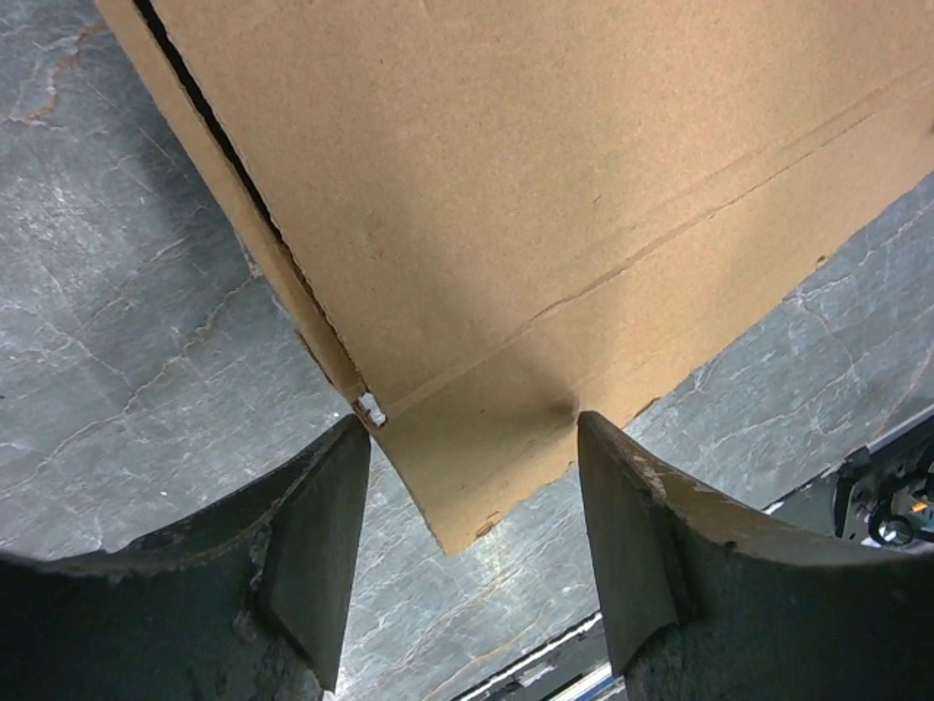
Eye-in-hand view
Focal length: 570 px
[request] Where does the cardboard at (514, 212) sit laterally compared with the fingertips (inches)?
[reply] Right: 0.4in
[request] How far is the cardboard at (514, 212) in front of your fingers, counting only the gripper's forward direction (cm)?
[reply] About 2.0cm
